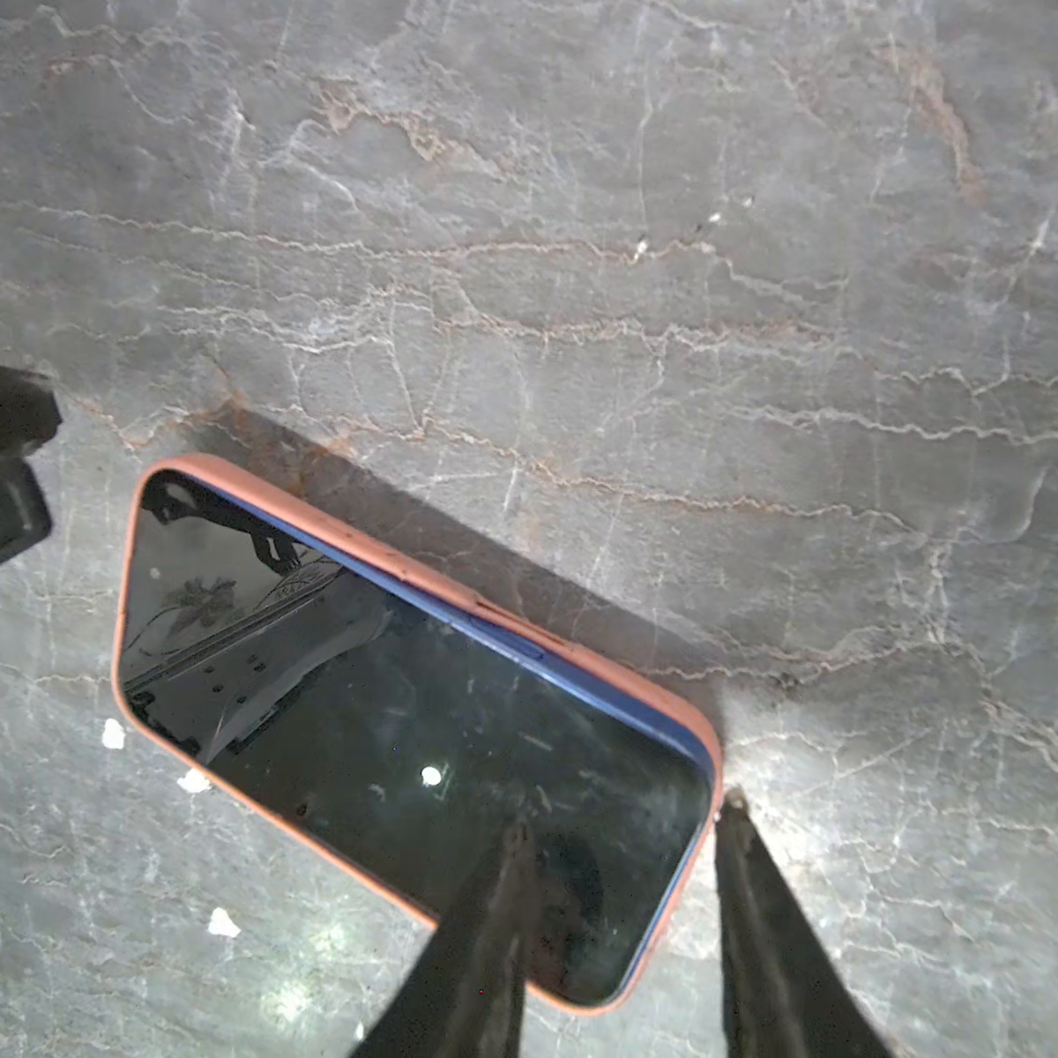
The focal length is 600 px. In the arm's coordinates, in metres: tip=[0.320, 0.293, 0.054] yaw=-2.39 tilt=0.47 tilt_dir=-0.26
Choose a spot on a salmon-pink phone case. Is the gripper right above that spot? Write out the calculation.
Salmon-pink phone case: at (392, 558)
Going straight down, the gripper lands at: (646, 768)
Offset right in the picture ≈ -0.059 m
Offset up in the picture ≈ 0.037 m
Picture right, in the arm's axes = (cos(yaw), sin(yaw)) = (cos(-2.39), sin(-2.39)) = (-0.731, -0.683)
Picture up, in the arm's axes = (-sin(yaw), cos(yaw)) = (0.683, -0.731)
Move = offset right · picture right + offset up · picture up = -0.059 · (-0.731, -0.683) + 0.037 · (0.683, -0.731) = (0.068, 0.013) m
New position = tip + move = (0.320, 0.293) + (0.068, 0.013) = (0.388, 0.306) m
Distance to move = √(0.068² + 0.013²) = 0.069 m
Lined up (within 0.02 m)? 0.069 ≥ 0.02, so no
